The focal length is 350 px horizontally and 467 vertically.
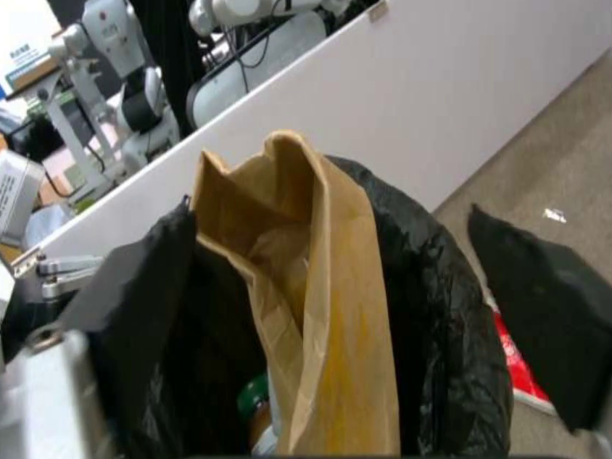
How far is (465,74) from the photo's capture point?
83.2 centimetres

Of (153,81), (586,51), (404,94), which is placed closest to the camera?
(404,94)

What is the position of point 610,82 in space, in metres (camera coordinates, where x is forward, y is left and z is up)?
(0.978, -0.847, 0.308)

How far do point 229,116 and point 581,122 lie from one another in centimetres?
90.7

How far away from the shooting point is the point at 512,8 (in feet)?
2.80

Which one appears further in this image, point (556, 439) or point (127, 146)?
point (127, 146)

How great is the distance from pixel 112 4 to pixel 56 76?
531 millimetres

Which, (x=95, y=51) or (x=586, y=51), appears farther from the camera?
(x=95, y=51)

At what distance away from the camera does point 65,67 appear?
6.702ft

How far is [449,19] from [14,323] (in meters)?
0.85

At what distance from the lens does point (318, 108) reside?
27.18 inches

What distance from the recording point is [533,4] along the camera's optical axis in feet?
2.89

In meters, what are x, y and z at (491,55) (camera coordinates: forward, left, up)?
(0.855, -0.451, 0.318)

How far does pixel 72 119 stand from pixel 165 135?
32.12 inches

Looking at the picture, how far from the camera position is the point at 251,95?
632 millimetres

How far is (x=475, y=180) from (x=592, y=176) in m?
0.25

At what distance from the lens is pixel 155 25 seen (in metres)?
1.76

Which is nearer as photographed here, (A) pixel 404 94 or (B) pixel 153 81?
(A) pixel 404 94

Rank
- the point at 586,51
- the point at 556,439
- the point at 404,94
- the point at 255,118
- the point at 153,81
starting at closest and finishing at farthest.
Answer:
the point at 556,439 < the point at 255,118 < the point at 404,94 < the point at 586,51 < the point at 153,81

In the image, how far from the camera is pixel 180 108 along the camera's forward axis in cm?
189.6

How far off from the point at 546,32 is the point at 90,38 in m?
2.26

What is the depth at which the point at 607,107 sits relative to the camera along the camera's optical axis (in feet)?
3.00

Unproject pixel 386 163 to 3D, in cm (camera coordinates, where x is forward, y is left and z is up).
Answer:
(79.0, -17.9, 11.1)
